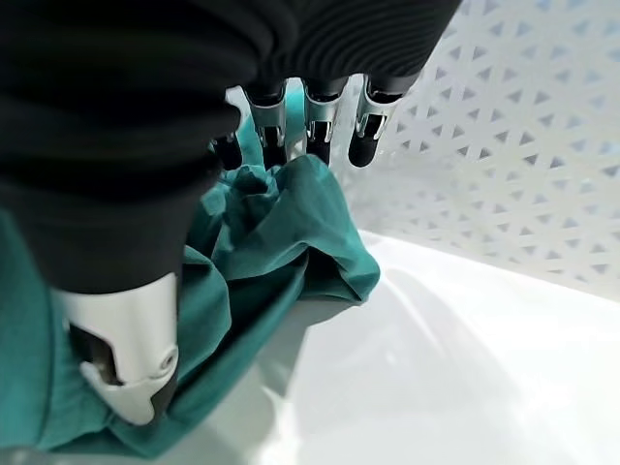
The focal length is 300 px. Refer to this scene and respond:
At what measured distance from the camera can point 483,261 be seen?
8.34 inches

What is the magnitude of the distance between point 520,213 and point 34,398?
24.4 centimetres

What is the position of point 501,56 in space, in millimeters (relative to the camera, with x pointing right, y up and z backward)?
(111, 102, -165)

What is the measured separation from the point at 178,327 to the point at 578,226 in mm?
220

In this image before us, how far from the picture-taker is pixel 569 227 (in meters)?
0.180

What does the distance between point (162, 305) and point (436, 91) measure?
197 mm

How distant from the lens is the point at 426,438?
13.1cm

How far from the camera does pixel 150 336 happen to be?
6.9 cm

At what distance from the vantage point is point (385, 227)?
0.239m

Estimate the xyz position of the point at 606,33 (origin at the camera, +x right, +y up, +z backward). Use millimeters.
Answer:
(147, 100, -140)

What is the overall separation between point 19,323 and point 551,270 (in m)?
0.258

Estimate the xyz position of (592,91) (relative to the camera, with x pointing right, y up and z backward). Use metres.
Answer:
(0.149, 0.077, -0.152)

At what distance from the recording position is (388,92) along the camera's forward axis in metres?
0.109

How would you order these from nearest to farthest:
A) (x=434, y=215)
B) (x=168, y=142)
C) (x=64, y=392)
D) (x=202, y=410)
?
(x=168, y=142)
(x=64, y=392)
(x=202, y=410)
(x=434, y=215)

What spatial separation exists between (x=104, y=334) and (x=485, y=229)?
0.218m

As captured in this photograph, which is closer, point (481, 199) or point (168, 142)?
point (168, 142)

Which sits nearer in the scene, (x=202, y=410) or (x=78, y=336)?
(x=78, y=336)

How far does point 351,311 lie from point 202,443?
101 mm

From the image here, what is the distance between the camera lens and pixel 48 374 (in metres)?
0.083

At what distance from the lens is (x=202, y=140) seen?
5.4cm

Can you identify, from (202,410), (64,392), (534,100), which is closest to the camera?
(64,392)

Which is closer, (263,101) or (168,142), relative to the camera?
(168,142)

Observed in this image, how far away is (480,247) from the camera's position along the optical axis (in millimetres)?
210
